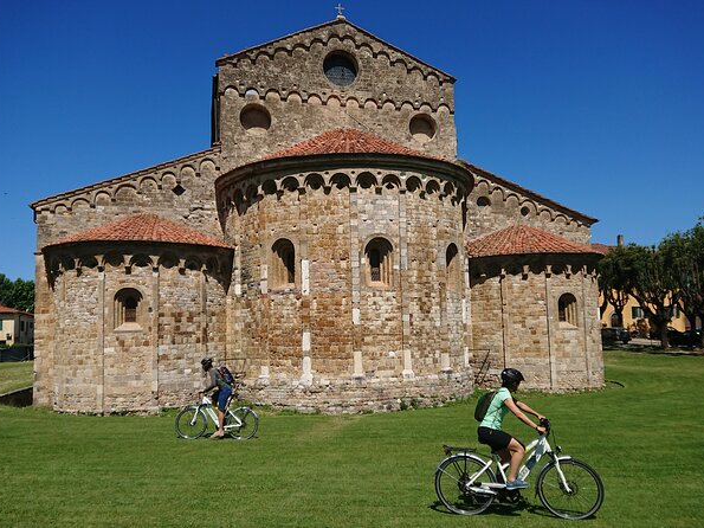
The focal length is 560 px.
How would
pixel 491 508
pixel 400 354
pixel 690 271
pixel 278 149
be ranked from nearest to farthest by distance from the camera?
pixel 491 508, pixel 400 354, pixel 278 149, pixel 690 271

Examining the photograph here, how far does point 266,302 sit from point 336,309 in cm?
259

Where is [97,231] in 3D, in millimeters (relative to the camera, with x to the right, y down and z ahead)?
(-9027, -1156, 19813)

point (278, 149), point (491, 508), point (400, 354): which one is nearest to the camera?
point (491, 508)

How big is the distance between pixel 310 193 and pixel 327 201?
2.11ft

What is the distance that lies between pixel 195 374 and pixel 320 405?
199 inches

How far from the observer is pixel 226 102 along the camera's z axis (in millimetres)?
22492

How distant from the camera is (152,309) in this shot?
19.0 metres

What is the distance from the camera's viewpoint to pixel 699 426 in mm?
14242

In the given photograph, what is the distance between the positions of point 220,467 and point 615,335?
53222 millimetres

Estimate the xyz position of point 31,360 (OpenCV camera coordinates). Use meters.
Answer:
(-29.76, 8.94, 51.70)

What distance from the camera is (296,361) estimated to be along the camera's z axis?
718 inches

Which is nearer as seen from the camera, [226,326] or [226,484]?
[226,484]

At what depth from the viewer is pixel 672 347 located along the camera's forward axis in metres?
49.5

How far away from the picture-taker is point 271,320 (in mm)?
18854

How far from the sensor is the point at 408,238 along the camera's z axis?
62.2 ft

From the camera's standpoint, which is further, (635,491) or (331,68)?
(331,68)

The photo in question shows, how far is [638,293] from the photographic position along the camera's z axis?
47.0 m

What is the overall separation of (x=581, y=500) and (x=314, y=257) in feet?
39.8

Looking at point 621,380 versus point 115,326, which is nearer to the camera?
point 115,326

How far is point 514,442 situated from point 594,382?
17.4 metres

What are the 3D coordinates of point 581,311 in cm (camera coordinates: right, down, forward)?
(929, 194, 2303)

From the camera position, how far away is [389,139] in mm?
24086
